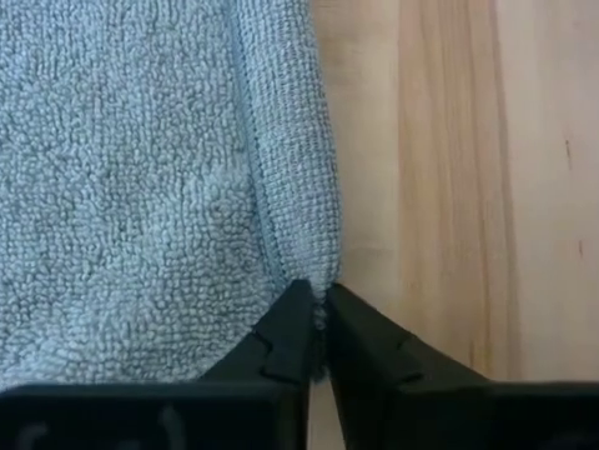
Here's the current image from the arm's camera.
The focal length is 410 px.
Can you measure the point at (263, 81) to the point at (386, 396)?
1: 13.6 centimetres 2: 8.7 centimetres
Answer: 2
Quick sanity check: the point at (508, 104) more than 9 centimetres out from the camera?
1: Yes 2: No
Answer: 1
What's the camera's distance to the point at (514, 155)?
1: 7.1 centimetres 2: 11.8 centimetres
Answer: 2
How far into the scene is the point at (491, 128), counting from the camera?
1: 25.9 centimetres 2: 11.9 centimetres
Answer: 2
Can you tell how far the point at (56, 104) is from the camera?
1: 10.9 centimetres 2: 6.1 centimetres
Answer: 1
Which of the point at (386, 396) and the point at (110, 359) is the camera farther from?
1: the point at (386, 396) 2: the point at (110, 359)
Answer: 2
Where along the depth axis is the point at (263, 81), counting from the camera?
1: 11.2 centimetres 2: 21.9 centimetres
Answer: 1
